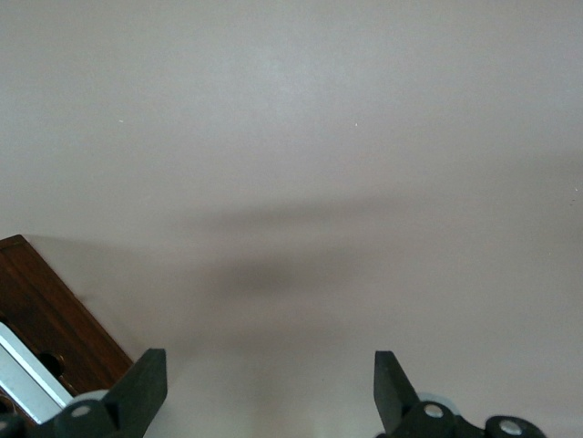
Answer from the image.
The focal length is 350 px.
**To center the white bar handle at (27,380) on the gripper's axis, what sideways and vertical motion is required, in m? Leave out the unit. Positive means right and up.**
-0.30, -0.17

**Estimate the camera's range to the white bar handle at (27,380). Give it in m. Leave out the unit.**
0.41

